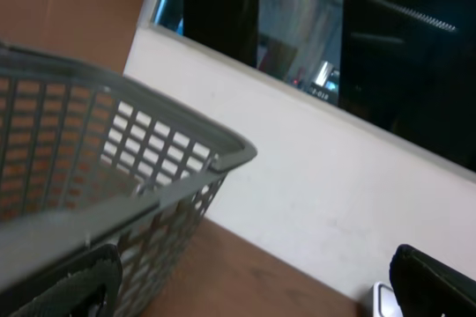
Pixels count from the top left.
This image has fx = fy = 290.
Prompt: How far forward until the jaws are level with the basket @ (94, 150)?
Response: Roughly 13.4 in ahead of the tips.

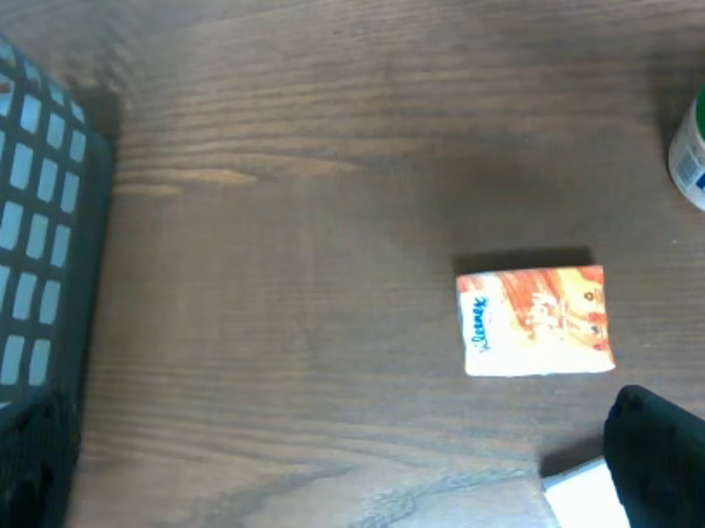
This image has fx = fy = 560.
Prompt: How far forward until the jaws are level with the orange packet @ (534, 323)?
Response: Roughly 6.2 in ahead of the tips.

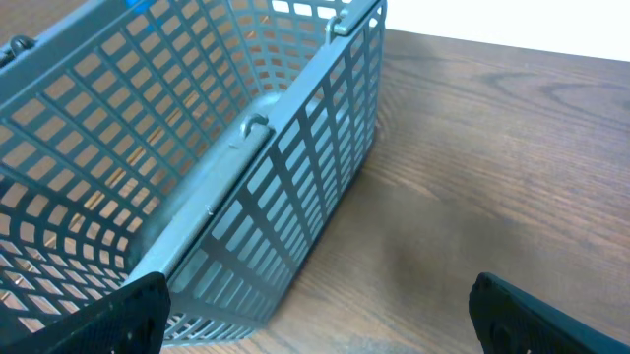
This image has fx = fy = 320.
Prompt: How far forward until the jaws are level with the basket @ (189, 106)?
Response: Roughly 15.0 in ahead of the tips.

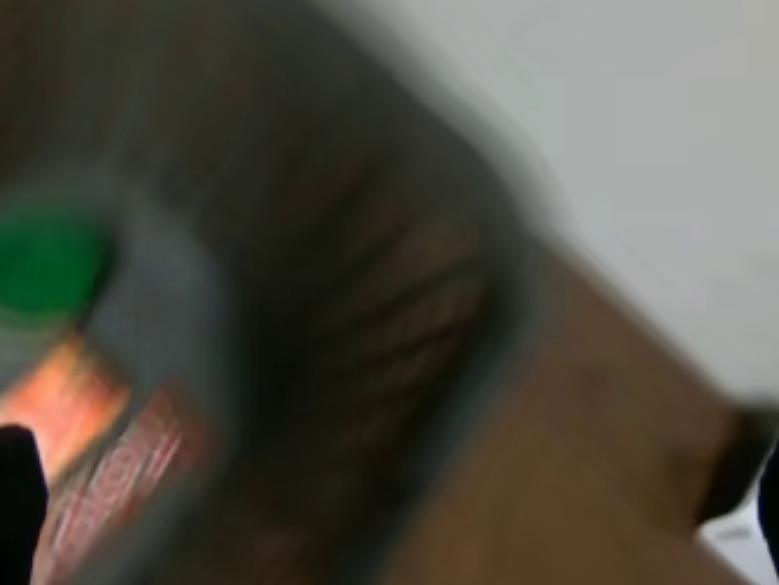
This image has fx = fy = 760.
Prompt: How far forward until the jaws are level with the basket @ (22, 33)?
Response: Roughly 12.2 in ahead of the tips.

